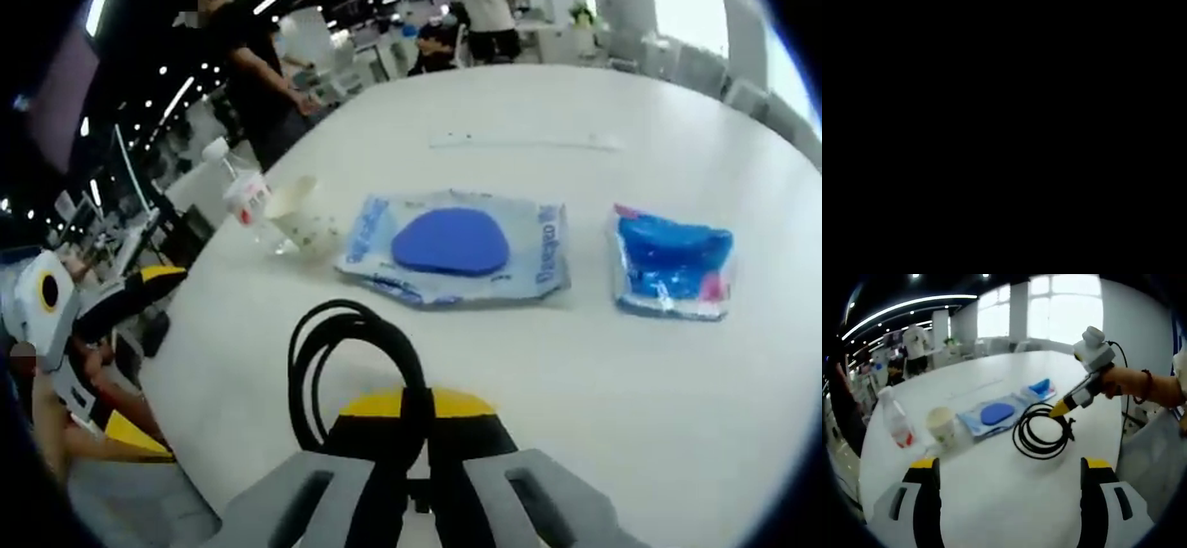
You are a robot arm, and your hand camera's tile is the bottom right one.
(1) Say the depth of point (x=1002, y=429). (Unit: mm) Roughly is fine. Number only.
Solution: 297
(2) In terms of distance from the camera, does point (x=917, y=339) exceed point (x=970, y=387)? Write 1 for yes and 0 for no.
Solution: 1
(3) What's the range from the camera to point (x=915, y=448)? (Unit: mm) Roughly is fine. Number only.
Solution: 229
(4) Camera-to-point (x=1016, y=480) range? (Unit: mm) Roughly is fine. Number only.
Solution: 193
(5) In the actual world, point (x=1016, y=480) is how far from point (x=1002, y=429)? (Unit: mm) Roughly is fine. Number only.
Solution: 135
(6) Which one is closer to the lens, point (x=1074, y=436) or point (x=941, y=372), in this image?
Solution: point (x=1074, y=436)
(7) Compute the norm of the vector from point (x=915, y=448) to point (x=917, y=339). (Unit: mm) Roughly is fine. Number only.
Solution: 2503
